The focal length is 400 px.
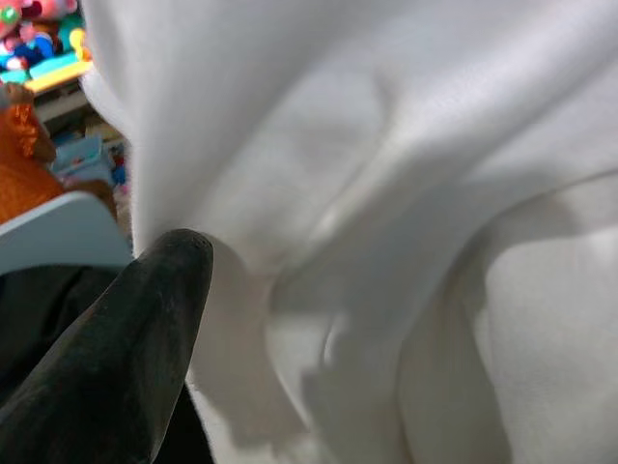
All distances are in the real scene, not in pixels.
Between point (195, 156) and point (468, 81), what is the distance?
5.8 centimetres

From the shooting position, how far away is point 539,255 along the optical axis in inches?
3.29

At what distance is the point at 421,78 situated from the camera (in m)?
0.08

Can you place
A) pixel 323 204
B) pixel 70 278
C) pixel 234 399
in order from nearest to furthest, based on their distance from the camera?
pixel 323 204, pixel 234 399, pixel 70 278

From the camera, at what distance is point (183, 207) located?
0.300 ft

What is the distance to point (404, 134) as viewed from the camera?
80mm

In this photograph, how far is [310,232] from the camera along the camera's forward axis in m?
0.10

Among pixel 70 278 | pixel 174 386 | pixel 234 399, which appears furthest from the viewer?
pixel 70 278

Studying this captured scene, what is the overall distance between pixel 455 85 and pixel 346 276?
0.06 metres

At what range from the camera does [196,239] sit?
0.276ft

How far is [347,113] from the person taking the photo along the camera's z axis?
0.08 meters

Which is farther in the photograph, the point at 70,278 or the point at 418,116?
the point at 70,278

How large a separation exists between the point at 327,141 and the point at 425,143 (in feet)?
0.07

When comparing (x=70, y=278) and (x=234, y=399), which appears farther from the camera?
(x=70, y=278)

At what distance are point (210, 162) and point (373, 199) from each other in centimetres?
3.8

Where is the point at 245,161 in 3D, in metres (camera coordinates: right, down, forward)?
(-0.015, -0.016, 0.090)

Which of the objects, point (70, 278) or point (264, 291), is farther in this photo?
point (70, 278)

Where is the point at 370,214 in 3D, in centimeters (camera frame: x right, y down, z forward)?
(1.4, -0.4, 9.3)

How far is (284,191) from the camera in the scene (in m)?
0.10

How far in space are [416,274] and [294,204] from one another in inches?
1.46

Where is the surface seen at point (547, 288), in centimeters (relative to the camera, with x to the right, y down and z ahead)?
(5.0, 1.2, 8.1)

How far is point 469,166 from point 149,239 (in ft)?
0.24

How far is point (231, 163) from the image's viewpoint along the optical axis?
0.09 m
